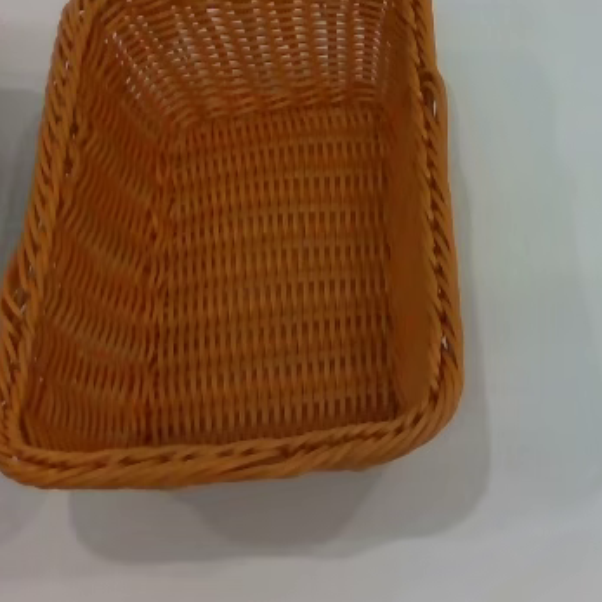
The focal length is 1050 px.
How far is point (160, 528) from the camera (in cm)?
48.5
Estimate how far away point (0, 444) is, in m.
0.415
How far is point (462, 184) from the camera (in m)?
0.582
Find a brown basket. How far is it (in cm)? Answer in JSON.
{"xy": [242, 242], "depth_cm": 56.4}
